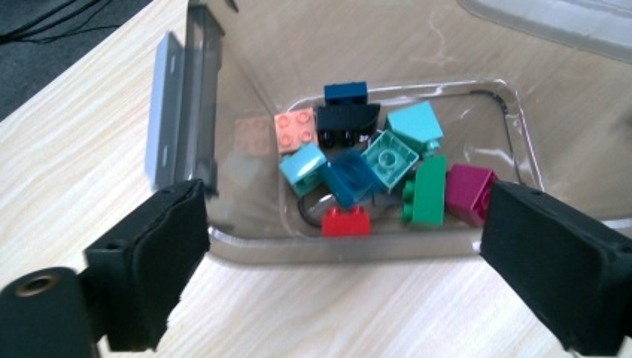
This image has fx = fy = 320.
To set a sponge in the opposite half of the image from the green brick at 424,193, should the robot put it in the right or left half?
Left
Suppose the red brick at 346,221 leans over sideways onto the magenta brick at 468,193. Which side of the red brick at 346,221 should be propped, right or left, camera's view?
Right
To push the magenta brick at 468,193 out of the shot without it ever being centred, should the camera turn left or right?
Left
